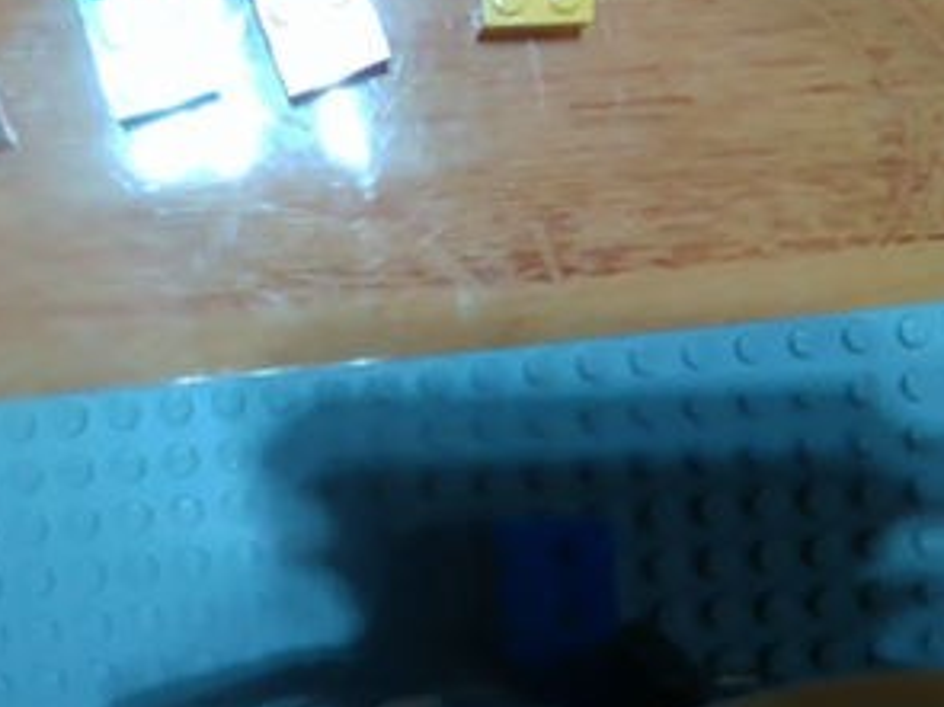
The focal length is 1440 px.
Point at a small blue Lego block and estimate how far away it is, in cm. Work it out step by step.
Pixel: (555, 551)
Endpoints: (553, 520), (561, 658)
Size in pixels = √((561 − 553)² + (658 − 520)²) = 138 px
Physical size ≈ 2.0 cm
Depth = focal length × physical size ÷ size in pixels = 1440 × 2.0 ÷ 138 = 20.9 cm
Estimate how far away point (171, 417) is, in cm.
21.9
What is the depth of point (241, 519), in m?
0.220
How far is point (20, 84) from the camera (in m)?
0.221
